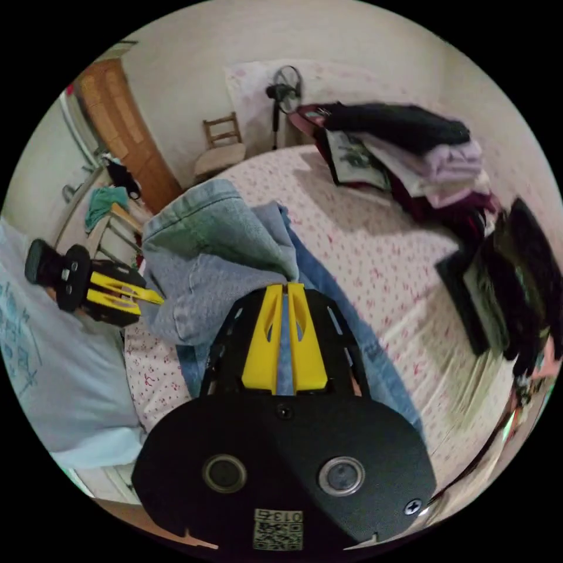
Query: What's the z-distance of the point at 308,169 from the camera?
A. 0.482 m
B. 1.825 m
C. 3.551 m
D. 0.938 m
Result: A. 0.482 m
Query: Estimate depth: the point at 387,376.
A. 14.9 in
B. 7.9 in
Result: B. 7.9 in
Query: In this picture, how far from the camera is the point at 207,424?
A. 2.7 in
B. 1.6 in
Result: B. 1.6 in
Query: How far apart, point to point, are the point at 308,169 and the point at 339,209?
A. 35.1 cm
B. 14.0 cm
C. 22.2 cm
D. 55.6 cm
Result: C. 22.2 cm
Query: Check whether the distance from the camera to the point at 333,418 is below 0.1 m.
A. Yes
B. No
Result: A. Yes
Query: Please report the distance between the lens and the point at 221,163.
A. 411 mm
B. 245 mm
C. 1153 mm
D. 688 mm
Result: C. 1153 mm
